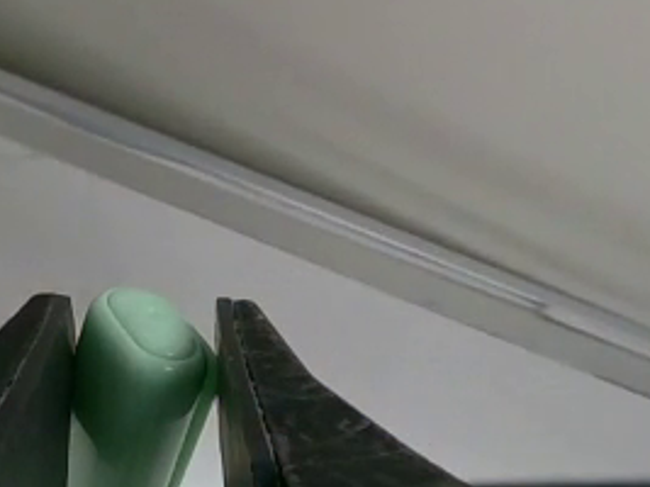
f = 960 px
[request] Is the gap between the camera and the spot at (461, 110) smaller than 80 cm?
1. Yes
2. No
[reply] 1
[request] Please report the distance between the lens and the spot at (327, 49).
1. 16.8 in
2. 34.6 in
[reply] 1
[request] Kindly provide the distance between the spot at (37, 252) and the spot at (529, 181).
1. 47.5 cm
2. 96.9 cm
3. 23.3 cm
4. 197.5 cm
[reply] 3
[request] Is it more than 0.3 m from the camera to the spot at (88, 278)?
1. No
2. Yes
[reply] 2
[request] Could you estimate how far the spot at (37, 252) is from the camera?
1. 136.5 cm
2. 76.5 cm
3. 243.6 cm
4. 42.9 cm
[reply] 4
